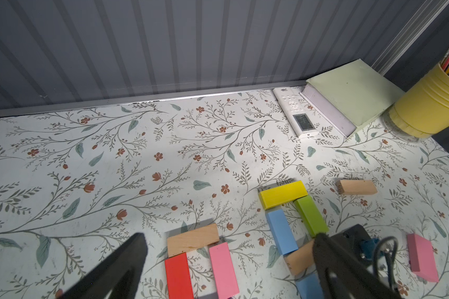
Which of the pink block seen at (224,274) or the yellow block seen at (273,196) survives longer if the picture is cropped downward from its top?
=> the pink block
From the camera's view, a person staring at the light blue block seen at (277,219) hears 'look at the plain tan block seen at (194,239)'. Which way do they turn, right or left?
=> left
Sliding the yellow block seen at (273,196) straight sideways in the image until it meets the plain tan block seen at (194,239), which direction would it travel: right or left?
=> left
